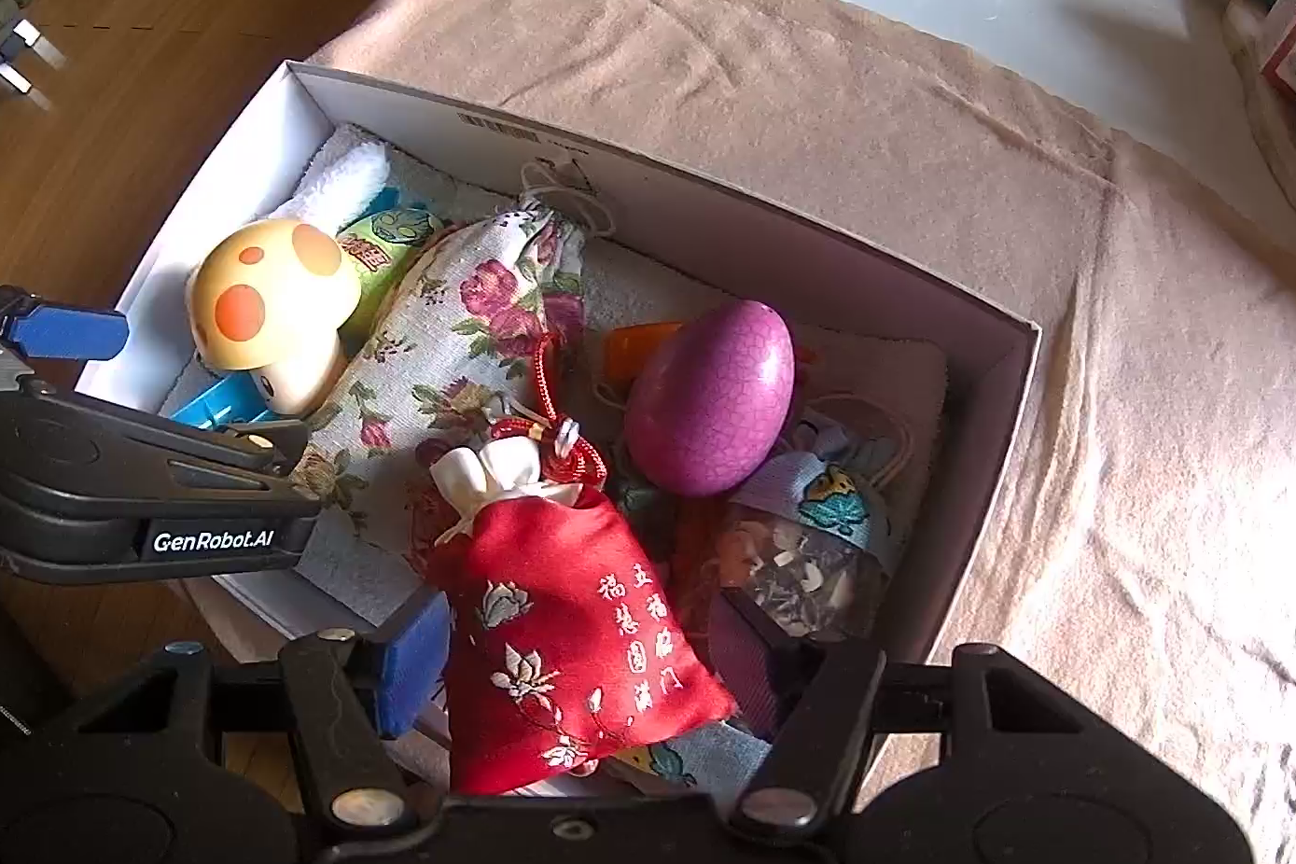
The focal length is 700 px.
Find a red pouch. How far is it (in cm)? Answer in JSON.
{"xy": [573, 663], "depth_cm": 16.6}
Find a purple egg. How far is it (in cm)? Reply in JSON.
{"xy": [708, 407], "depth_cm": 18.8}
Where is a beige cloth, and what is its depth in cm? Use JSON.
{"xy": [1149, 550], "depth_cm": 23.9}
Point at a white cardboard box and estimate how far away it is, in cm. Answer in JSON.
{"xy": [729, 238], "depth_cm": 23.0}
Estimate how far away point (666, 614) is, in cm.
18.1
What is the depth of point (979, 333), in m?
0.191
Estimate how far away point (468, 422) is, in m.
0.229
